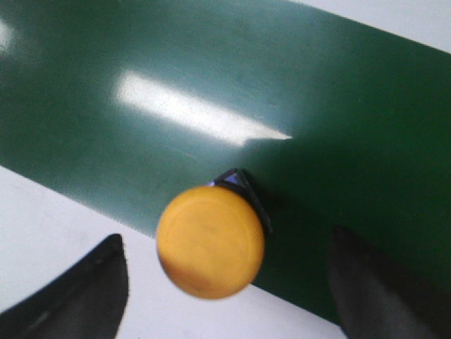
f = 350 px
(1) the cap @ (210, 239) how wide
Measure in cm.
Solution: ~3.5 centimetres
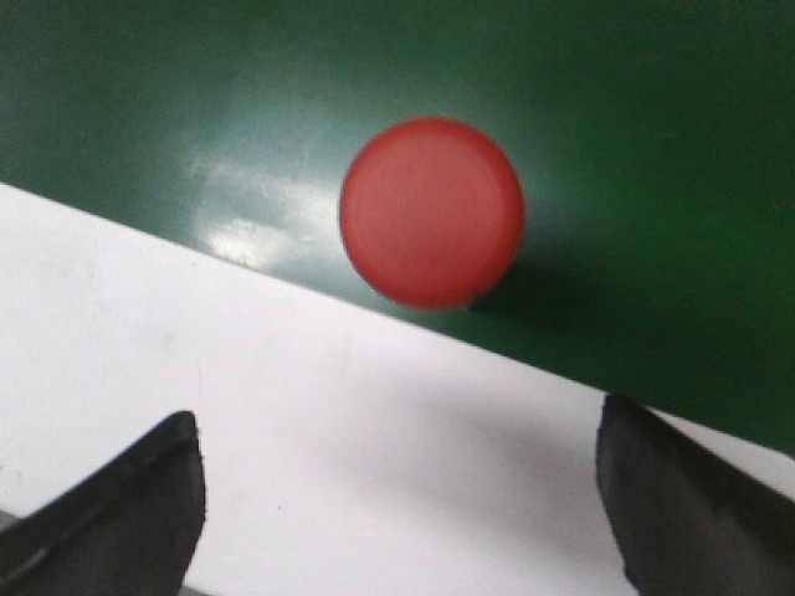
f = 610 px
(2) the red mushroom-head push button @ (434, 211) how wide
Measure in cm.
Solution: ~2.7 centimetres
